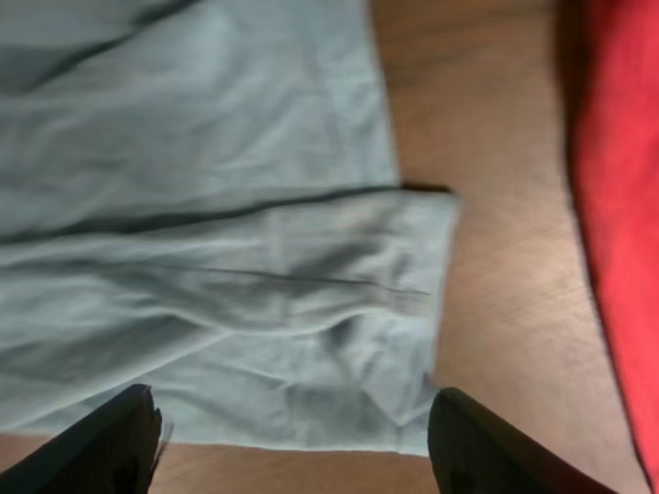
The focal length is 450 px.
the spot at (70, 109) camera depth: 0.16m
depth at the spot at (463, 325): 0.20m
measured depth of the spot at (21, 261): 0.18m
